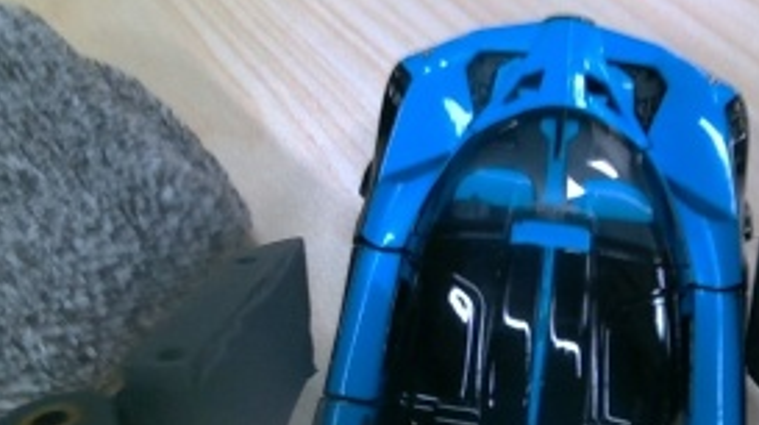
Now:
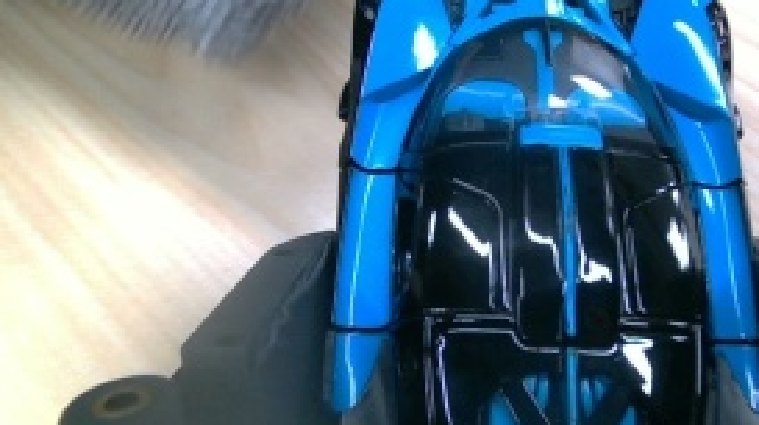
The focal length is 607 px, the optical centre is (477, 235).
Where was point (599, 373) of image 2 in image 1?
moved
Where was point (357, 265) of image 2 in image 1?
moved
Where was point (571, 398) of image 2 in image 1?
moved
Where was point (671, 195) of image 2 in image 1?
moved
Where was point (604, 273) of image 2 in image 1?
moved
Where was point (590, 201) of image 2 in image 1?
moved
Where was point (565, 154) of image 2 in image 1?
moved
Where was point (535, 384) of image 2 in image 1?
moved
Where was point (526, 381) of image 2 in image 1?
moved
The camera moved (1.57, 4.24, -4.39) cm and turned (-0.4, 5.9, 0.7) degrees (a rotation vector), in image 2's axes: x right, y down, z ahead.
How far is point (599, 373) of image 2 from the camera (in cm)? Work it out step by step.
Match in image 1: it moved, so can't triangulate
Depth by eye ≈ 7.2 cm
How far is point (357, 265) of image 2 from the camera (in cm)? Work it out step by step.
Match in image 1: it moved, so can't triangulate
Depth by eye ≈ 7.7 cm
